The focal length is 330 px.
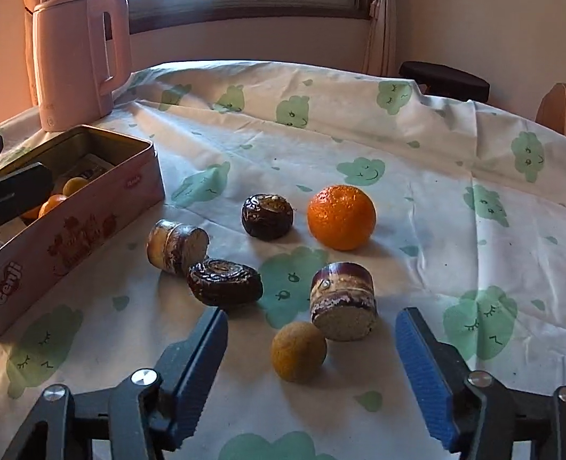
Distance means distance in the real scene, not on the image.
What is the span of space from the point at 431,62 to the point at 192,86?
2276 millimetres

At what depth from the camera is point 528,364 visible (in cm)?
13.7

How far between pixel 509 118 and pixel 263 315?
361 mm

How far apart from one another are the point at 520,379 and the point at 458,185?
205 millimetres

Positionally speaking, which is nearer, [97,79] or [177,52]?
[97,79]

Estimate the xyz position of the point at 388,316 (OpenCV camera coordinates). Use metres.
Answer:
(0.059, 0.049, 0.173)

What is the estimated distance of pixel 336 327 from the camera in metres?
0.155

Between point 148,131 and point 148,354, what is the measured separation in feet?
1.026

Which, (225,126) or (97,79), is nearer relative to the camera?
(225,126)

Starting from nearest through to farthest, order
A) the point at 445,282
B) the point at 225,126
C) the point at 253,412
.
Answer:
the point at 253,412 → the point at 445,282 → the point at 225,126

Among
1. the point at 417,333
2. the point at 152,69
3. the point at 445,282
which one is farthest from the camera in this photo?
the point at 152,69

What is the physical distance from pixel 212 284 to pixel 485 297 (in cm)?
16.5

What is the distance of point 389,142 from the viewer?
339 mm

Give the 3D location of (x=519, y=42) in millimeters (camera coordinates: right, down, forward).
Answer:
(1557, -1272, 1498)

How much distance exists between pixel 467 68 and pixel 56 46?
7.927 ft

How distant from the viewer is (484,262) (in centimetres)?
20.1

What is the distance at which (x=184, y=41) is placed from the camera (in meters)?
1.176

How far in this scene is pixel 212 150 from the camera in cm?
31.6

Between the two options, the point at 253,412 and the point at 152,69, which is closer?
the point at 253,412

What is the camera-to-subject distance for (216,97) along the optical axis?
0.420 meters

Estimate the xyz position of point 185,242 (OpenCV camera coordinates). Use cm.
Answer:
(-5.5, 0.7, 18.1)

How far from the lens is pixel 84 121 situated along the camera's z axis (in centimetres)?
43.0

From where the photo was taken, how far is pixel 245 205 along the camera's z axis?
230mm
